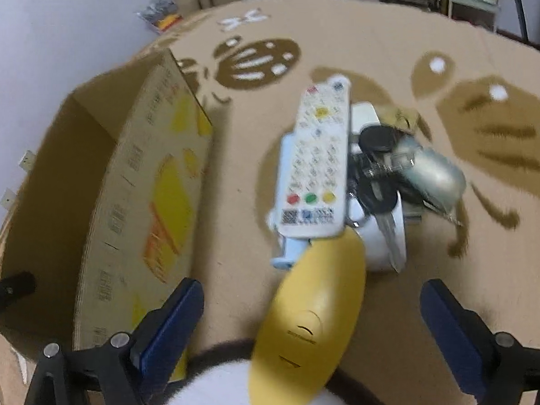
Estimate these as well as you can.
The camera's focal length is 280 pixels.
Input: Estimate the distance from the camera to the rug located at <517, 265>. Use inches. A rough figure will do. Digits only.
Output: 6
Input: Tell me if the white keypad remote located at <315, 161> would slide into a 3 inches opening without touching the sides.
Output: Yes.
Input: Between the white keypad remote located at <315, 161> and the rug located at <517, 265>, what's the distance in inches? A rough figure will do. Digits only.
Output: 7
